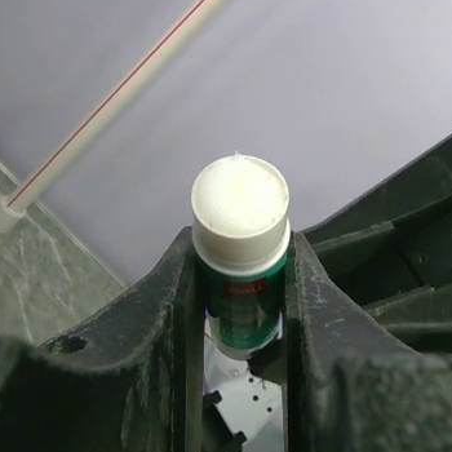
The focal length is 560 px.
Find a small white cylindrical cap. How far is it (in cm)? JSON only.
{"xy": [239, 190], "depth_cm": 10.0}
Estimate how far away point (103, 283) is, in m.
0.803
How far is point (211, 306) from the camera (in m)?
0.105
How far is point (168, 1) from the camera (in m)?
0.746
